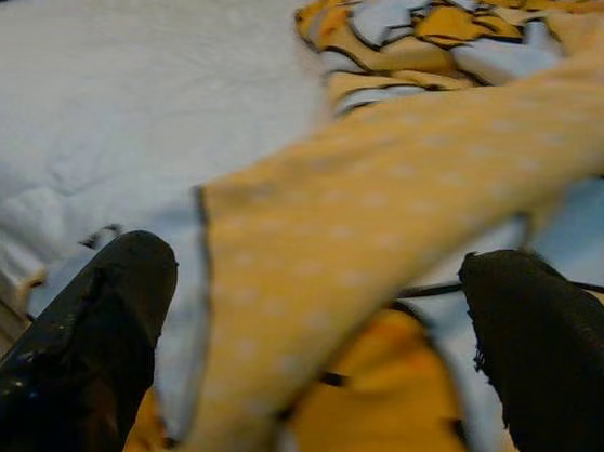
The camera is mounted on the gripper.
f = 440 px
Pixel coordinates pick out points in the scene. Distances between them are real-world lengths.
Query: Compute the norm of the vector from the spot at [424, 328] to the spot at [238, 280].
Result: 107 millimeters
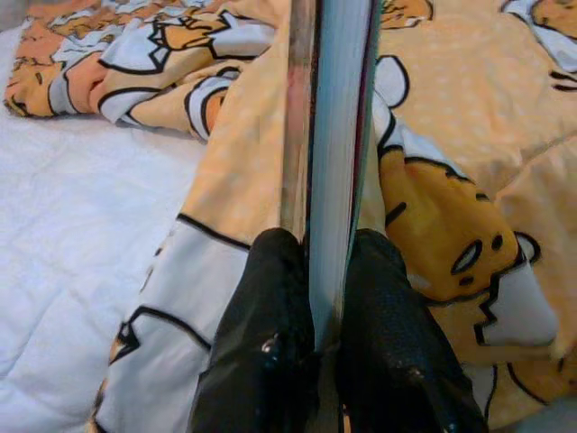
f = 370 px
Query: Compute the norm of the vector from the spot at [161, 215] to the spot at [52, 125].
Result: 307 millimeters
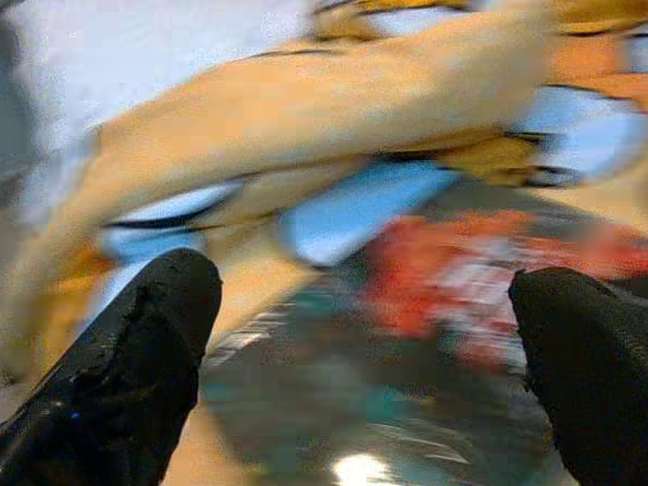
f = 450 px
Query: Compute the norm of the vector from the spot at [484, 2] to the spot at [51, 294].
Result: 385 millimeters
